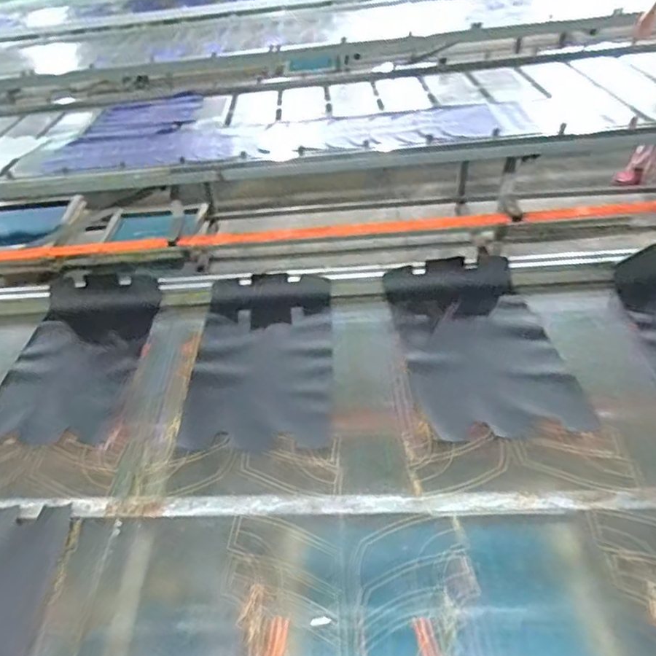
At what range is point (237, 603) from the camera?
82.6 cm

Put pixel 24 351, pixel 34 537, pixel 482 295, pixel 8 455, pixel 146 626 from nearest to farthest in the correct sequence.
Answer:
pixel 146 626 → pixel 34 537 → pixel 8 455 → pixel 24 351 → pixel 482 295

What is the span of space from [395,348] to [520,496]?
442 millimetres

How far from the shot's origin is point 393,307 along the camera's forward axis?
1463mm

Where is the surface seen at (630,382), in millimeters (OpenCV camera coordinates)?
(588, 111, 1211)

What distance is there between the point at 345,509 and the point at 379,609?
18.7 cm

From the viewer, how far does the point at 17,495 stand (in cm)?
98.0

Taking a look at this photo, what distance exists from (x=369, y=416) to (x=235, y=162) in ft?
5.429

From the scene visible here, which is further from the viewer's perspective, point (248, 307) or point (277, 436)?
point (248, 307)

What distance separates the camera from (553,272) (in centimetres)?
154.5

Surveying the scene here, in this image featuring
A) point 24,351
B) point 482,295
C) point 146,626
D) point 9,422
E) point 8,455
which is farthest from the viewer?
point 482,295

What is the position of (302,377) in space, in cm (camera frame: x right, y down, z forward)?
(-5.7, 10.8, 124.8)

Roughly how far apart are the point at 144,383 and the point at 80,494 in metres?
0.322

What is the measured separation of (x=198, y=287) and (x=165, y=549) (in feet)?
2.747

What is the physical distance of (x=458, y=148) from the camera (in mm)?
2321

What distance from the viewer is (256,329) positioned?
1418 millimetres

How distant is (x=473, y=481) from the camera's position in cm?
102.6

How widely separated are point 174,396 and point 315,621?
0.583 metres

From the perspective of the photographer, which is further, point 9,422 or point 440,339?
point 440,339

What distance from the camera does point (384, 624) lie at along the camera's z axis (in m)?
0.808

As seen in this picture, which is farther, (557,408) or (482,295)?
(482,295)

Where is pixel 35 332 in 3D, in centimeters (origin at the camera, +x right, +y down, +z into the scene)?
(-73.8, 1.1, 138.9)

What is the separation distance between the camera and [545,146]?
244.5 centimetres
